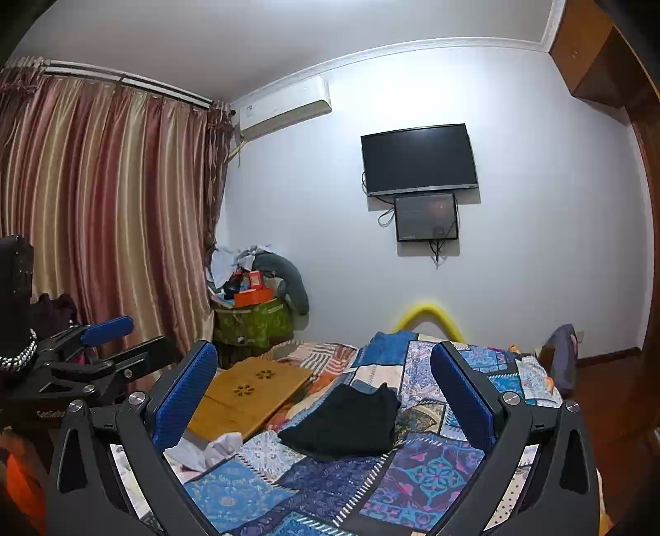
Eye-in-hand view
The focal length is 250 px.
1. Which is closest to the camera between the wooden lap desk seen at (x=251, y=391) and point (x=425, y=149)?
the wooden lap desk seen at (x=251, y=391)
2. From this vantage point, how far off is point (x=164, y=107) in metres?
1.41 m
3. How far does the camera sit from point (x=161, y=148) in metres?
1.44 m
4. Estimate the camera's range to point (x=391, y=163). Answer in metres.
1.46 m
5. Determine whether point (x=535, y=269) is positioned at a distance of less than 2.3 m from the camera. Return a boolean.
true
